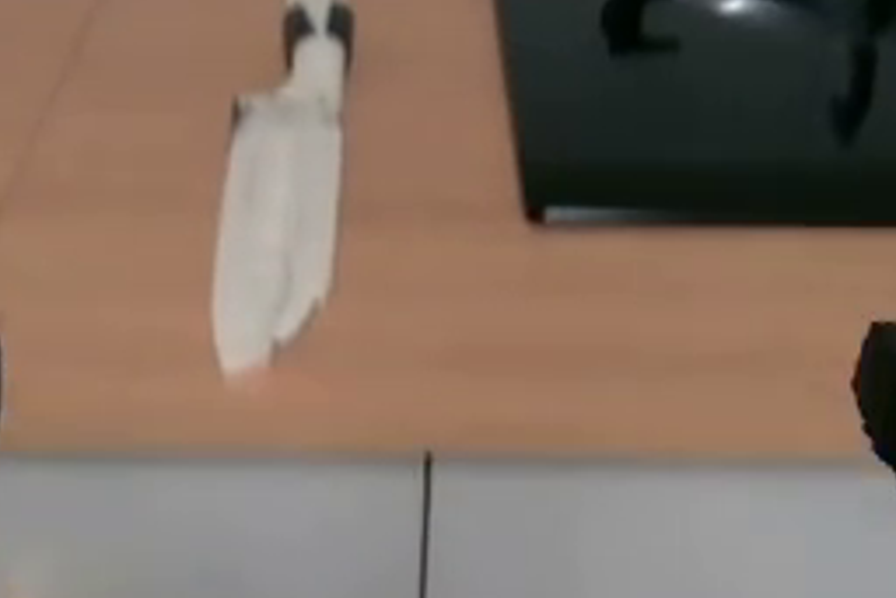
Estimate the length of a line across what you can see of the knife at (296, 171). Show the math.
Actual size ≈ 4.3 cm
Edges: (230, 164), (341, 177)
Size in the image = √((341 - 230)² + (177 - 164)²) = 112 px
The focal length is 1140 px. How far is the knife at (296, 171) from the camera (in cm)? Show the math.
Distance from the camera = focal length · actual size / size in the image = 1140 · 4.3 / 112 = 43.8 cm
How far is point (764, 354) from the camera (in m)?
0.369
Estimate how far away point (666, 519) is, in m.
0.374
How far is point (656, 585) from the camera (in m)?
0.406
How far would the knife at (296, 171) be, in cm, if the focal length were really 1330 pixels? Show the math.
Distance from the camera = focal length · actual size / size in the image = 1330 · 4.3 / 112 = 51.1 cm
